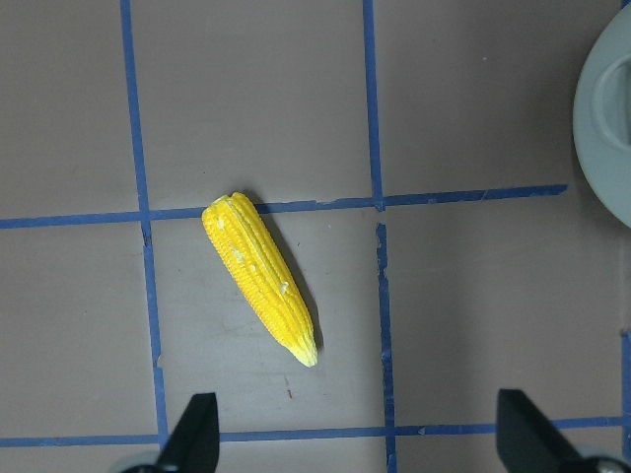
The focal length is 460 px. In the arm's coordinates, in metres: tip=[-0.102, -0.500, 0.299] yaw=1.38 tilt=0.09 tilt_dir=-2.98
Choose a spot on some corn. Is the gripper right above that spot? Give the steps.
Corn: pixel (238, 232)
Spot straight below the gripper: (343, 287)
Error right in the image ≈ -0.095 m
Error up in the image ≈ 0.058 m
Image right, in the arm's axes = (cos(yaw), sin(yaw)) = (cos(1.38), sin(1.38)) = (0.190, 0.982)
Image up, in the arm's axes = (-sin(yaw), cos(yaw)) = (-0.982, 0.190)
Move = error right · image right + error up · image up = -0.095 · (0.190, 0.982) + 0.058 · (-0.982, 0.190) = (-0.075, -0.082) m
Target = tip + move = (-0.102, -0.500) + (-0.075, -0.082) = (-0.177, -0.582) m
Length of the move = √((-0.075)² + (-0.082)²) = 0.111 m
Lined up (within 0.02 m)? 0.111 ≥ 0.02, so no
